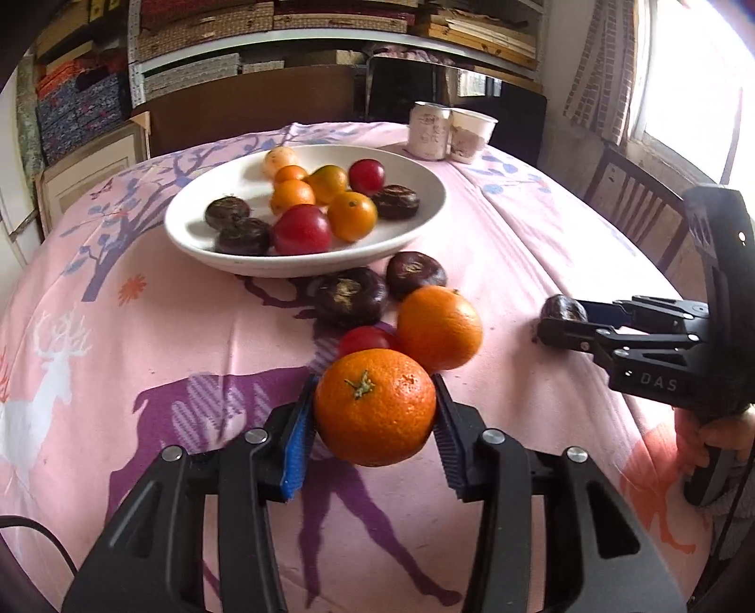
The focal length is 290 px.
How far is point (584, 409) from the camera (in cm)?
13.8
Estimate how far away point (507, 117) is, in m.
1.043
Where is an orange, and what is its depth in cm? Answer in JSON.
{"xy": [376, 399], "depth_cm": 9.0}
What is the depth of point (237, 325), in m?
0.166
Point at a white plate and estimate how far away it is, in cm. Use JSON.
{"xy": [242, 177], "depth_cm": 29.0}
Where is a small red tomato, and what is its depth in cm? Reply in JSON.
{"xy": [302, 230], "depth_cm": 16.9}
